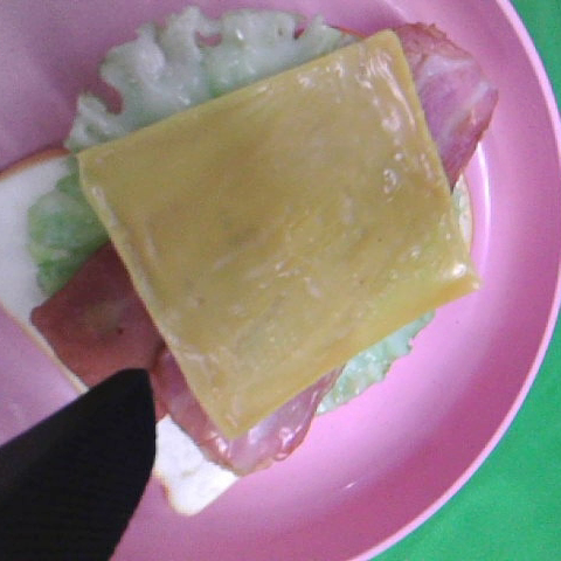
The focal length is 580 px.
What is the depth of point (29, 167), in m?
0.138
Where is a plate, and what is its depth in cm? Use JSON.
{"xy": [380, 462], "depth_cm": 20.1}
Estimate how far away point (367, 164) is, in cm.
16.1
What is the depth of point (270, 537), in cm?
18.3
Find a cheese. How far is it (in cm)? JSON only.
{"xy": [278, 216], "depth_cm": 15.4}
